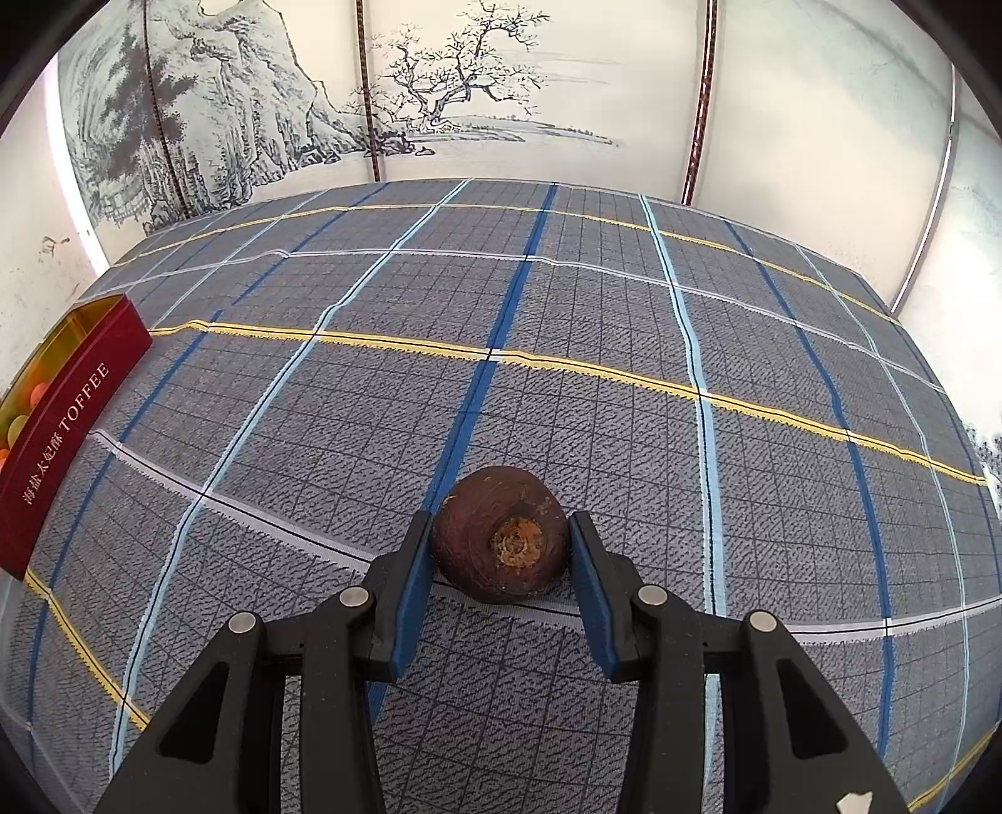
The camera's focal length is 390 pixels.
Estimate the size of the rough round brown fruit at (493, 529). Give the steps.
Actual size ≈ 3.9 cm
Edge pixels: (452, 488), (549, 585)
Size in pixels = sqrt((549 - 452)^2 + (585 - 488)^2) = 137 px
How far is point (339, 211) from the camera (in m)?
0.343
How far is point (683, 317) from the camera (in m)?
0.209
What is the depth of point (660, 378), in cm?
17.4
